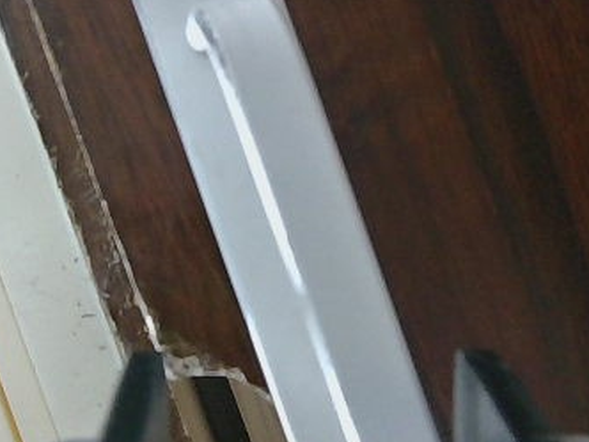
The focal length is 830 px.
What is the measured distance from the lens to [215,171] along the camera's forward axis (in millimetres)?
159

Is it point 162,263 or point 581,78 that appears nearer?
point 162,263

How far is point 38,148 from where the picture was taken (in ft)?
0.867

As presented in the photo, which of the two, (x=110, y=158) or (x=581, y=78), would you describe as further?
(x=581, y=78)

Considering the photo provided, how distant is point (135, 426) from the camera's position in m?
0.121

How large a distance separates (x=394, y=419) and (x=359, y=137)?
6.0cm

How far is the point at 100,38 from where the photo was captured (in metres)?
0.168

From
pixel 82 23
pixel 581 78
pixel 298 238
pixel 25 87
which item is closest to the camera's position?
pixel 298 238

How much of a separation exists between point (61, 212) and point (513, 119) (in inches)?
6.05

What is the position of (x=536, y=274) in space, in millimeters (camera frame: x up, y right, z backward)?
(-18, 81, -284)

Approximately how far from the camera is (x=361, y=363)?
0.460 feet

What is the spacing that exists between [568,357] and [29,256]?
181mm

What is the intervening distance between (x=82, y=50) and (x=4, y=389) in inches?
5.52

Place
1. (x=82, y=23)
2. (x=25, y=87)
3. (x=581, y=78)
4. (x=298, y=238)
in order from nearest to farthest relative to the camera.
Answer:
(x=298, y=238) → (x=82, y=23) → (x=25, y=87) → (x=581, y=78)

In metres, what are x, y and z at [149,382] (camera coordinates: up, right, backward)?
(-0.026, -0.023, -0.134)

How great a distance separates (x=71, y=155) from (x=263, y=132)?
140mm

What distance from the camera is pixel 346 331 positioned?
0.140m

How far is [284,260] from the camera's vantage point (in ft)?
0.457

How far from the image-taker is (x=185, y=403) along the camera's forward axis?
0.171 meters

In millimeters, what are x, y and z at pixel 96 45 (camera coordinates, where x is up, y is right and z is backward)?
(36, -41, -168)

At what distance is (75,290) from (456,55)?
149mm

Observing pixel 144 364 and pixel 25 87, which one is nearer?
pixel 144 364

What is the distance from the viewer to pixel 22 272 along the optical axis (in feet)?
0.869
